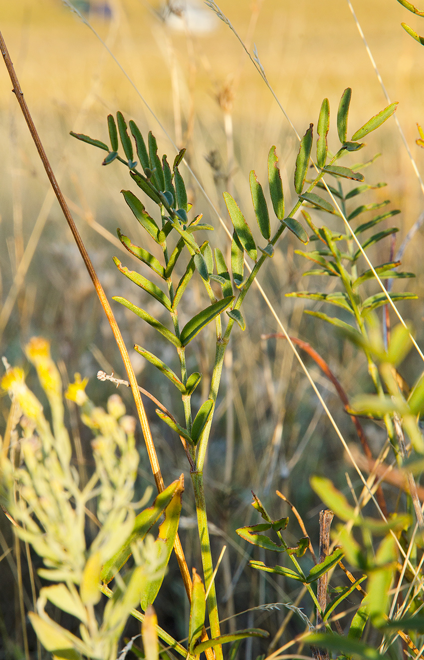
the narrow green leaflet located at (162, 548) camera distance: 0.20 m
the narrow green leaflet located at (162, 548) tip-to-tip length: 0.04 m
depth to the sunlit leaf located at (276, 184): 0.23 m
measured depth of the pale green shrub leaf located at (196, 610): 0.21 m
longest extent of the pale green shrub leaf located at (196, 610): 0.03 m
